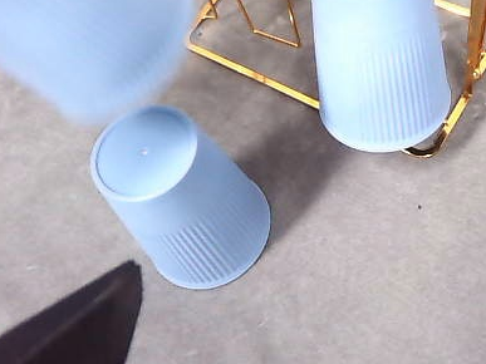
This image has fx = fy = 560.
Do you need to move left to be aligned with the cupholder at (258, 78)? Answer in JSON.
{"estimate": true}
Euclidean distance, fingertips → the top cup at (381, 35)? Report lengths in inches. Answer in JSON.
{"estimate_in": 7.0}
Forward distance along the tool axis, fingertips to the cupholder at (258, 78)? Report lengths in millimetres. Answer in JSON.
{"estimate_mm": 317}
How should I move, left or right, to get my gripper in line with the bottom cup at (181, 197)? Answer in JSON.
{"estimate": "left"}
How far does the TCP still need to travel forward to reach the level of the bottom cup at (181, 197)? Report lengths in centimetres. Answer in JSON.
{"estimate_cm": 15.1}
